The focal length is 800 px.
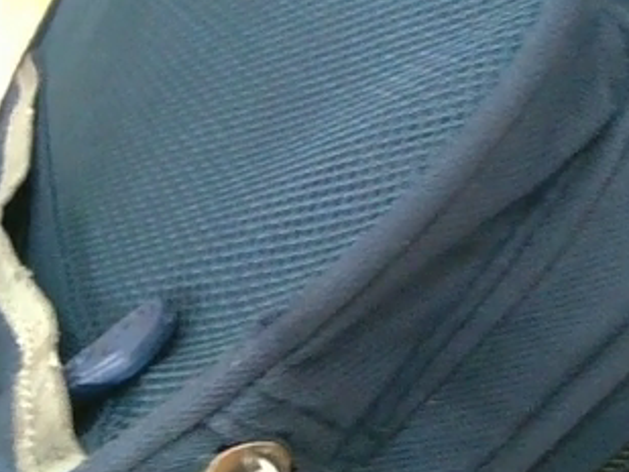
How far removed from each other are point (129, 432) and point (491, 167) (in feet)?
0.179

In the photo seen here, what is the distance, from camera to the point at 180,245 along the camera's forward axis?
0.413 feet

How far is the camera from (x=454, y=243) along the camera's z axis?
0.100m

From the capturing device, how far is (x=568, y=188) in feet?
0.348

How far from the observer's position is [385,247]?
0.307ft

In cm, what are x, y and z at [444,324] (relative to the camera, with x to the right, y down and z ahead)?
(1.7, 1.2, 10.6)

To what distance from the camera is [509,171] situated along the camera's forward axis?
99 millimetres

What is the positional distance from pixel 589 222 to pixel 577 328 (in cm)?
1.4

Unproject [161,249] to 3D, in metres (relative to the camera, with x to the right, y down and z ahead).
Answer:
(-0.024, 0.002, 0.129)

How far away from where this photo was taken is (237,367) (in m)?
0.094

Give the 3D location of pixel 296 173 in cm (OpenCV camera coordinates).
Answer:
(-0.2, -0.9, 11.3)

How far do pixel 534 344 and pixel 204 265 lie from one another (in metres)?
0.049

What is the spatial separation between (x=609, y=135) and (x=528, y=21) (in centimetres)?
2.0

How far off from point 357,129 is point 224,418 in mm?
42

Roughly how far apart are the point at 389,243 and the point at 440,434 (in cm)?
3.2

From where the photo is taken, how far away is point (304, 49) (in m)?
0.124

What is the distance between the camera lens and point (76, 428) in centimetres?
12.3

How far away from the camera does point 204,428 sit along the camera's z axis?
0.317 ft
